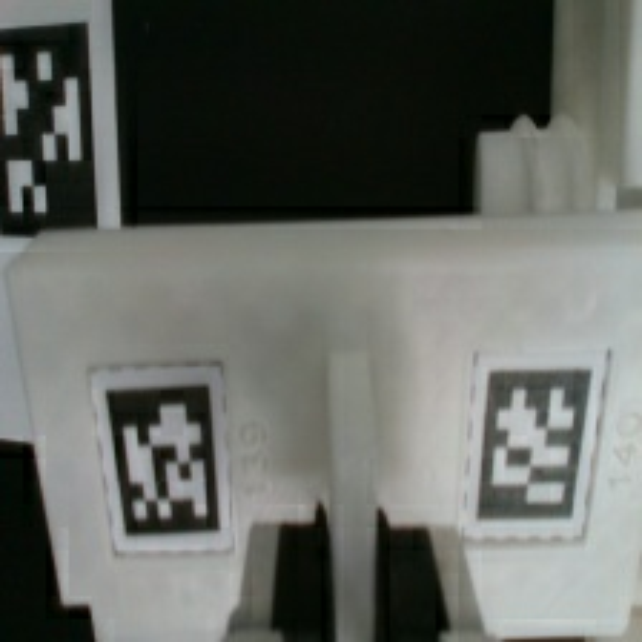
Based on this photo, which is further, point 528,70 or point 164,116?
point 164,116

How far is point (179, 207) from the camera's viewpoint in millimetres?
178

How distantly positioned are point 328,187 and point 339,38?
0.029m

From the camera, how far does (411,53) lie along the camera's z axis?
0.154m

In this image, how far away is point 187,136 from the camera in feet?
0.571

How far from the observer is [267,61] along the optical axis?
165mm

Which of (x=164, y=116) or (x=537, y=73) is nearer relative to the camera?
(x=537, y=73)

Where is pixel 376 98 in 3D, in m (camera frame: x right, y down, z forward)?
(0.018, -0.043, 0.158)

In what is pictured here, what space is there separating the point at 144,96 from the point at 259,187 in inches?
1.96

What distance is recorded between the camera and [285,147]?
16.7 centimetres

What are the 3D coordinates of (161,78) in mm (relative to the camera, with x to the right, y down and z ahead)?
(-63, -51, 174)

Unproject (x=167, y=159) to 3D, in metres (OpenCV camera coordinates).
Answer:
(-0.062, -0.034, 0.177)

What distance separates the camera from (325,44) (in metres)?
0.160

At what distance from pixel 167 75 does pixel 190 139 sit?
1.6cm

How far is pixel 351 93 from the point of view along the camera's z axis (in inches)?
6.29

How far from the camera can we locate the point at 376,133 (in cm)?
15.9

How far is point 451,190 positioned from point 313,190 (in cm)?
4.9

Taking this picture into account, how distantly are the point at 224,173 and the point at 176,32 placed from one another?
34 mm

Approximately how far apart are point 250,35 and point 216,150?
0.089 ft

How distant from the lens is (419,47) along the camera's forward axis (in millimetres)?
153
